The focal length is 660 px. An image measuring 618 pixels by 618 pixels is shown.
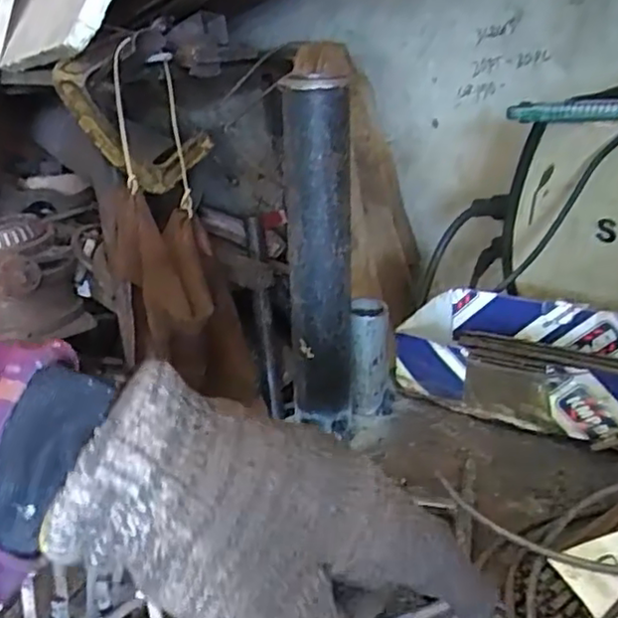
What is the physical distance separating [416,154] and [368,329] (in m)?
0.68

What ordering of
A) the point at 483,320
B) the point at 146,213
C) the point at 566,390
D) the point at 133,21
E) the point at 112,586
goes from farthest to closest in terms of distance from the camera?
the point at 133,21 > the point at 146,213 > the point at 483,320 > the point at 566,390 > the point at 112,586

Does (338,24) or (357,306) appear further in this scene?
(338,24)

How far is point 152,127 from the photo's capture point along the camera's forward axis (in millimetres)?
1495

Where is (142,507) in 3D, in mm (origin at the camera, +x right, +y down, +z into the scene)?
(-51, 60, 206)

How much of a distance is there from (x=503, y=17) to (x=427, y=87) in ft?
0.56

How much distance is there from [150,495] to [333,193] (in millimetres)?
326

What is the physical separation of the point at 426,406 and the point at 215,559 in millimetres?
433

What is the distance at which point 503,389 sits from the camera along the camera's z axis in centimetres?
57.7

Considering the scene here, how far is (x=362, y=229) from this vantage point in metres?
1.08

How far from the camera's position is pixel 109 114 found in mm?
1040

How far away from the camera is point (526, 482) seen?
0.52 m

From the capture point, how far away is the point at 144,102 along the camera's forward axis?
55.47 inches

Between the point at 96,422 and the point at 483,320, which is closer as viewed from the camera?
the point at 96,422

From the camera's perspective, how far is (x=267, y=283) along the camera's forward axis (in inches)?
47.13

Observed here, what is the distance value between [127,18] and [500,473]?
1.05m

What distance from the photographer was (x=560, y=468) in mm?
530

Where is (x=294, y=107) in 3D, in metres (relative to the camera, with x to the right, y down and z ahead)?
(-0.010, -0.143, 0.465)

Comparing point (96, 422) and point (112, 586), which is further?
point (112, 586)

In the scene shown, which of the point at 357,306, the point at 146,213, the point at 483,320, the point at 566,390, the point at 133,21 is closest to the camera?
the point at 566,390

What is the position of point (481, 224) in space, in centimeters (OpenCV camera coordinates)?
(28.8, -14.3, 110.8)

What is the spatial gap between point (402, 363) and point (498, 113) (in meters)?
0.57

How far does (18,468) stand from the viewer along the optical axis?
0.678 feet
